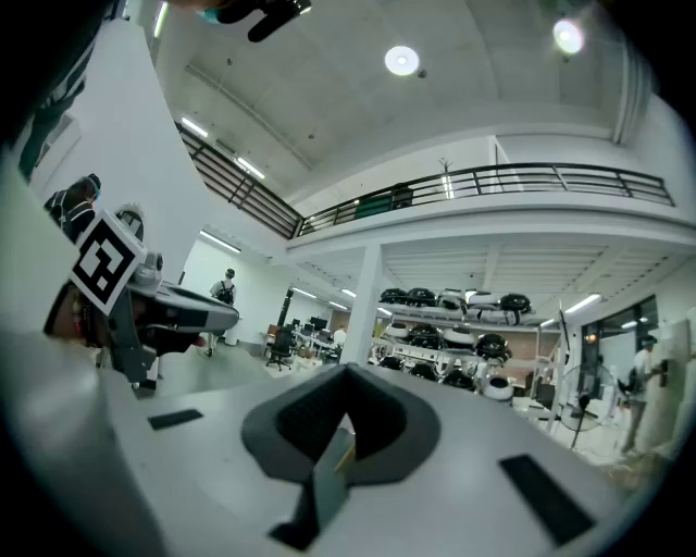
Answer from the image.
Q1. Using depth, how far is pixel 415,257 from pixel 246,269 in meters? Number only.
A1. 4.27

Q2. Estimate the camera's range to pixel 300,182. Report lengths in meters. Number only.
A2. 5.33

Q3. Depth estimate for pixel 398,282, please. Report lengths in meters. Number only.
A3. 3.94

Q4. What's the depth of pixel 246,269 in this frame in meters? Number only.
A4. 4.14

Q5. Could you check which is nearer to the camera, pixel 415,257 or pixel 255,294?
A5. pixel 415,257

